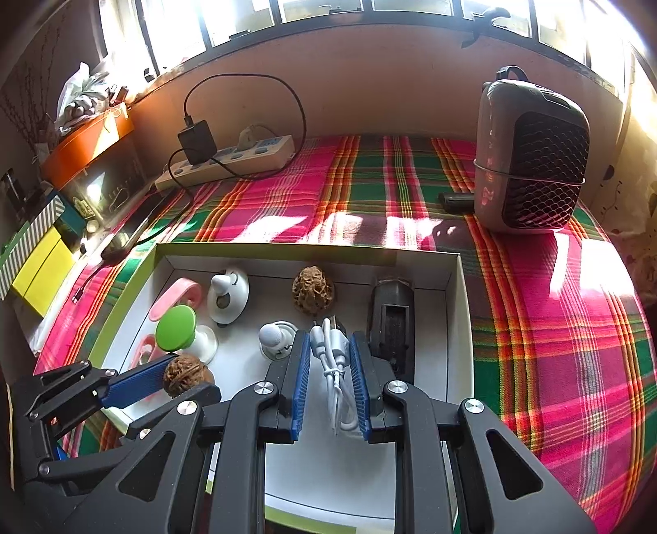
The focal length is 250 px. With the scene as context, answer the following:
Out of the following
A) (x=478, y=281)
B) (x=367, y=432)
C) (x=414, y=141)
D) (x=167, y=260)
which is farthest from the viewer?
(x=414, y=141)

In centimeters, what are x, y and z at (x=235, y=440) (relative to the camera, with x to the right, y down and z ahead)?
(-2.5, 4.4, 5.4)

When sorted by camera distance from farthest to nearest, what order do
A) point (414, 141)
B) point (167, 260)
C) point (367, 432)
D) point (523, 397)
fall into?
point (414, 141)
point (167, 260)
point (523, 397)
point (367, 432)

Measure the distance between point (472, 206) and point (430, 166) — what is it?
9.6 centimetres

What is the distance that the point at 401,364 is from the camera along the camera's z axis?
113mm

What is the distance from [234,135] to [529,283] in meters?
0.493

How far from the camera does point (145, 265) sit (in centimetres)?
17.9

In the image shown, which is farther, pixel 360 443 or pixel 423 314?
pixel 423 314

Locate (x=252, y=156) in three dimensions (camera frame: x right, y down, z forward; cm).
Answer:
(-10.2, -16.4, 31.0)

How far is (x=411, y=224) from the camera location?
203mm

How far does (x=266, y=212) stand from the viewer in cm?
25.1

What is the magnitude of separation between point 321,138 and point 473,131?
25.8 cm

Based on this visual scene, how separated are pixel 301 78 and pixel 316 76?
24 millimetres

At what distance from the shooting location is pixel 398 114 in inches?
13.07

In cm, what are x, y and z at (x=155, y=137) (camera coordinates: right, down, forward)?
(-37.8, -30.4, 40.0)

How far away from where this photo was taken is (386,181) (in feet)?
0.850

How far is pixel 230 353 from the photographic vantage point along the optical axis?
0.496ft

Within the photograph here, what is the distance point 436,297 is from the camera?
15.3 cm

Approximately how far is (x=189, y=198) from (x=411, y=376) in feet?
1.195

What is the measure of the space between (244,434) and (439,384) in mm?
105

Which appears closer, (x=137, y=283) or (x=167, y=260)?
(x=137, y=283)

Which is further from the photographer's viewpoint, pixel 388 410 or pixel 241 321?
pixel 241 321

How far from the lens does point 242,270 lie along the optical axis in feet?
0.556
